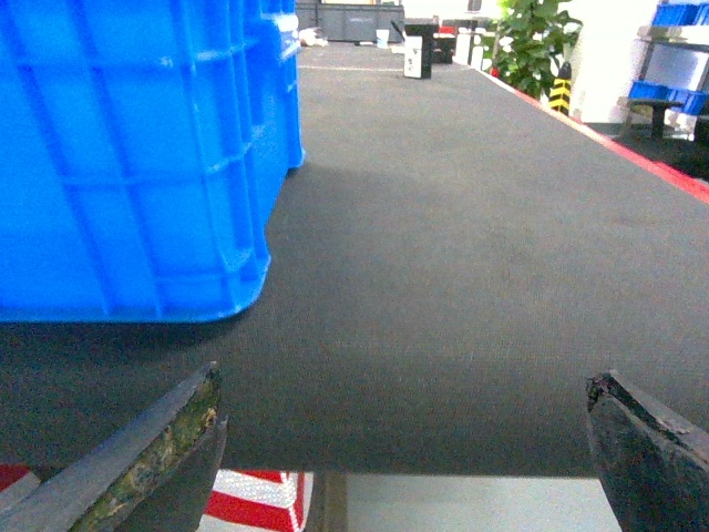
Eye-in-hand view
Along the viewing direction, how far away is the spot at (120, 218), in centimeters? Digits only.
21.6
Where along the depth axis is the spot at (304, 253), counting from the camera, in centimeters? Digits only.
33.2
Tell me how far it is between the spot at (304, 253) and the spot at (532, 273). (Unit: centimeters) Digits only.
16.5
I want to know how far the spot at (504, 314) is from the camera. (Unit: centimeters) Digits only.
27.3
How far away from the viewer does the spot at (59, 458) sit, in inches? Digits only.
8.4
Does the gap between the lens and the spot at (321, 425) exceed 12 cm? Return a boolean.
True
